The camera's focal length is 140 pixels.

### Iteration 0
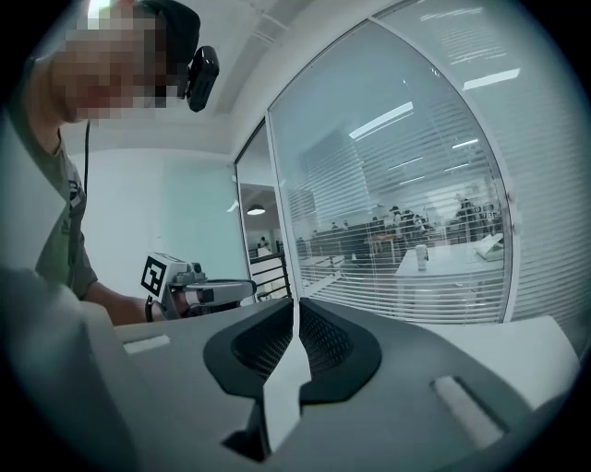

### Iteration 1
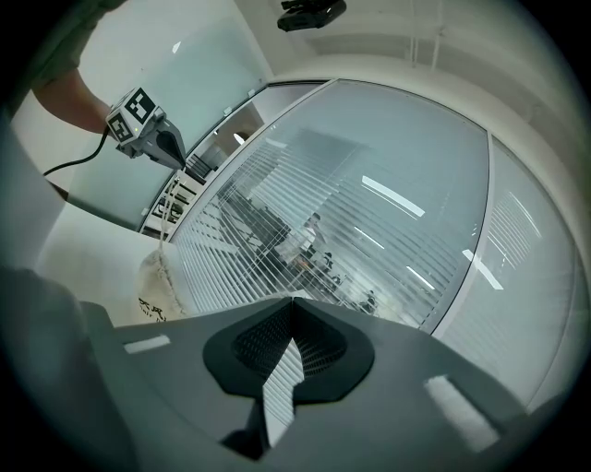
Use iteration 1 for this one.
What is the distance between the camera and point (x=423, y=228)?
32.6 cm

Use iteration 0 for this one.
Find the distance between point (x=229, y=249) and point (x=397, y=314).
168.8 cm

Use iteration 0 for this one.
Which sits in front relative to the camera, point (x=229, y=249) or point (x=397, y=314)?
Point (x=397, y=314)

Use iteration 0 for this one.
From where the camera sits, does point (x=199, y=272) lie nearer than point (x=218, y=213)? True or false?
True

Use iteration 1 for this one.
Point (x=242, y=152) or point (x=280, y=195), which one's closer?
Point (x=280, y=195)

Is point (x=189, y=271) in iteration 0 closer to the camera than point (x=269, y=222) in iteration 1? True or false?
True

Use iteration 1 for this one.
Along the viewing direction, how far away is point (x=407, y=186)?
38.2 cm

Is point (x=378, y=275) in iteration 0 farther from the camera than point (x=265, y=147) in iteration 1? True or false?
False

